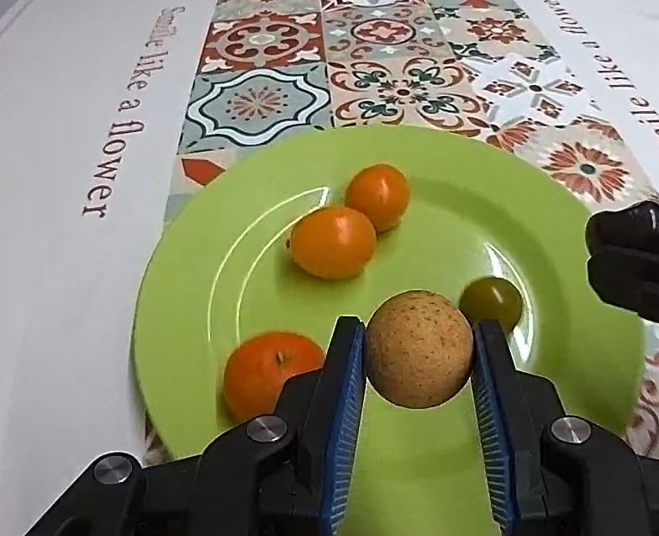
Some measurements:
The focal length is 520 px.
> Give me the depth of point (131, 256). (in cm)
About 25.9 centimetres
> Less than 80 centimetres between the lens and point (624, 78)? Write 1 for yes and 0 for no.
1
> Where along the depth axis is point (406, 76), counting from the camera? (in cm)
About 34.9 centimetres
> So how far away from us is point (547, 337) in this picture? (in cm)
About 21.0 centimetres
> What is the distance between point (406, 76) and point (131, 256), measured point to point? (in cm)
About 22.4 centimetres
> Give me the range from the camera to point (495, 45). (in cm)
About 37.6 centimetres
